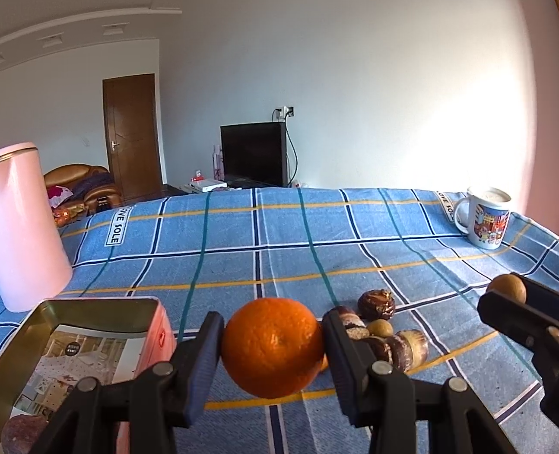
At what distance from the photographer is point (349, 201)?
1.461 feet

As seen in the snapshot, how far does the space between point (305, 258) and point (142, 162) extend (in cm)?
435.0

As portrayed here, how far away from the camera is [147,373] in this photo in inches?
2.64

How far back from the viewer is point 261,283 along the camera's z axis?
0.298 metres

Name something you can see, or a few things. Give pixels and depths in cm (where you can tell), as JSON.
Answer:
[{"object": "brown round fruit", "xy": [23, 437]}, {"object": "open metal tin", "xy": [64, 357], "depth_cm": 16.6}, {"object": "pink kettle", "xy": [18, 232]}, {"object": "blue checked cloth", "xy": [280, 249], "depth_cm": 37.4}, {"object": "printed mug", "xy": [487, 221], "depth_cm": 35.9}]

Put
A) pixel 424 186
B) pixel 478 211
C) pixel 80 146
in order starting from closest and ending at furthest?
pixel 478 211 → pixel 424 186 → pixel 80 146

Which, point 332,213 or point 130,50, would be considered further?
point 130,50

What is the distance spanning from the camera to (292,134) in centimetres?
175.0

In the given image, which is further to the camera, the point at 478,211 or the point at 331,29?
the point at 331,29

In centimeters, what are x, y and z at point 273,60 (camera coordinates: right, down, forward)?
(-3.4, -123.2, 167.2)

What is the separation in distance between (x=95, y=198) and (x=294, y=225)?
310.4 centimetres

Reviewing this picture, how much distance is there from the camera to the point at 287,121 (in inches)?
68.72

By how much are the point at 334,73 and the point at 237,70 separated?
1069 mm

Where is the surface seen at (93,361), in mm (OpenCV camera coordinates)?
(-168, 117, 171)

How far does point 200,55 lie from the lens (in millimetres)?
2431

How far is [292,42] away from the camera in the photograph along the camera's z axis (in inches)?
58.52

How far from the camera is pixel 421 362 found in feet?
0.528

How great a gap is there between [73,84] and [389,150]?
426.2 cm
